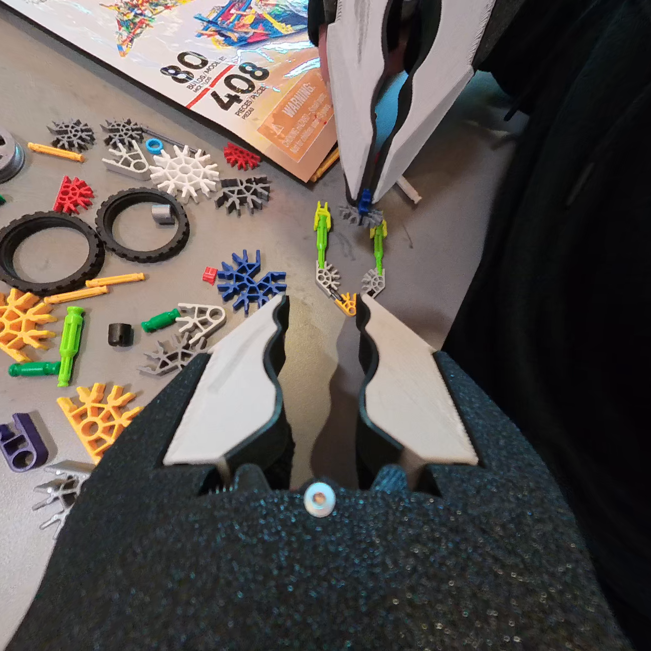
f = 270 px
### Depth reading at the spot at pixel 36,332, in cm?
12.3 cm

### Depth reading at the printed box near 225,70, in cm?
18.1 cm

### Depth reading at the spot at pixel 396,461, in cm?
6.6 cm

### Depth reading at the spot at pixel 375,71, in cm?
11.1 cm

